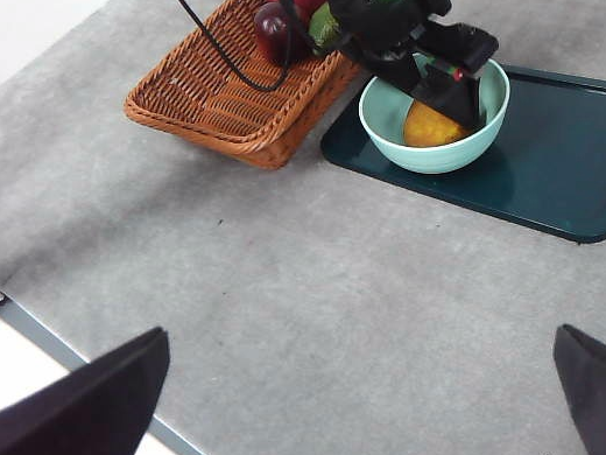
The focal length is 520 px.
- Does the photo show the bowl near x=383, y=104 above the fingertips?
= yes
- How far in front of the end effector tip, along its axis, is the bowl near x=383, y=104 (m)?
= 0.354
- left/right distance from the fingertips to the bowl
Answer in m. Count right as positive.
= +0.020
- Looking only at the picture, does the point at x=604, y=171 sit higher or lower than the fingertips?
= higher
